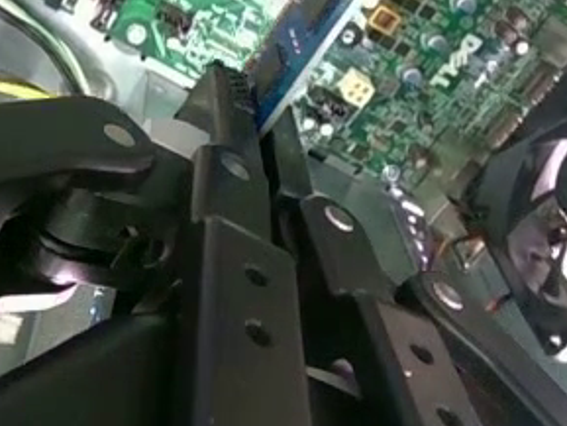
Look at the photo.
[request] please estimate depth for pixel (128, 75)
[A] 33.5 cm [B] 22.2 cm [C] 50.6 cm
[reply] [A] 33.5 cm
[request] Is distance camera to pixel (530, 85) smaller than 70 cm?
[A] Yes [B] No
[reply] [A] Yes
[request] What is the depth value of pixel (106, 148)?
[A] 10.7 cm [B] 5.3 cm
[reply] [A] 10.7 cm
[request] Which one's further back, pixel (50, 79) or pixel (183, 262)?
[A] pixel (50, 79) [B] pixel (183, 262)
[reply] [A] pixel (50, 79)
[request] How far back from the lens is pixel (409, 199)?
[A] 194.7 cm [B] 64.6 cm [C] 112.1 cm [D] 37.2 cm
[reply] [D] 37.2 cm
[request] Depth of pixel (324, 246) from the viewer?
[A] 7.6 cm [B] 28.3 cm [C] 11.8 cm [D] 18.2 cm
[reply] [C] 11.8 cm
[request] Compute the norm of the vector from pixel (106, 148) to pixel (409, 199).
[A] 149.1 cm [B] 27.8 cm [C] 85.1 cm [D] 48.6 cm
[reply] [B] 27.8 cm
